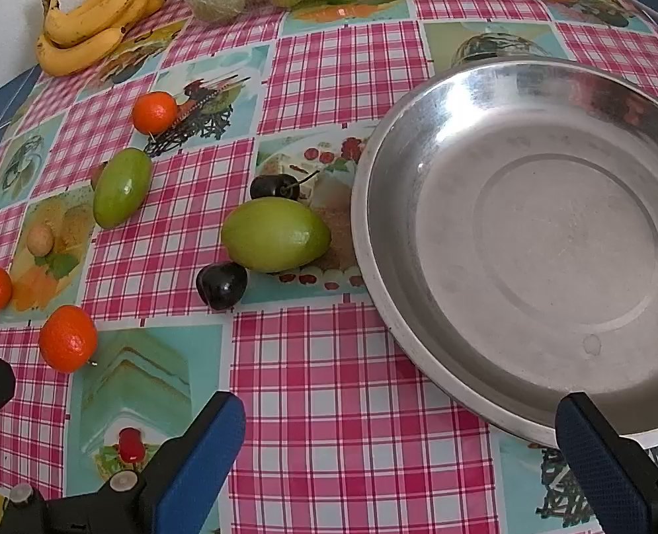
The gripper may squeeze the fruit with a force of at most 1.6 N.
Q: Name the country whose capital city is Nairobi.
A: Nairobi is the capital of Kenya.
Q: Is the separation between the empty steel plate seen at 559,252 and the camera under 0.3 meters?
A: yes
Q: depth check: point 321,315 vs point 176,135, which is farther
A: point 176,135
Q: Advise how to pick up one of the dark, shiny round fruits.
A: Grip gently to avoid bruising.
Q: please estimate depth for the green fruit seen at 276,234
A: 0.189 meters
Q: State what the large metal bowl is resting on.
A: The metal bowl is resting on a patterned tablecloth.
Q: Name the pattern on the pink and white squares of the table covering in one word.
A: Checkered
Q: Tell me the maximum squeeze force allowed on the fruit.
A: The maximum squeeze force allowed is 1.6 N.
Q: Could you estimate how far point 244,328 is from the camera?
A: 0.206 meters
